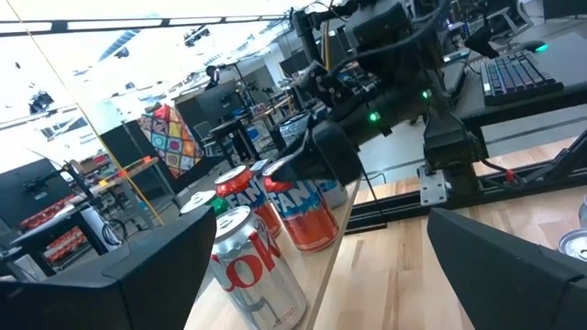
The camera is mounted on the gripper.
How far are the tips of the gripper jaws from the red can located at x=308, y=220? Approximately 27.1 centimetres.
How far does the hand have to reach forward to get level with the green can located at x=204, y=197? Approximately 26.2 centimetres.
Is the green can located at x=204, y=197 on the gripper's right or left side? Left.
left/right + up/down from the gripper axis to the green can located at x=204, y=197 13.3 centimetres to the left, then 11.7 centimetres down.
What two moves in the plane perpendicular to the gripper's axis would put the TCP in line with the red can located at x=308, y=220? 0.5 centimetres to the right, then 13.6 centimetres down.
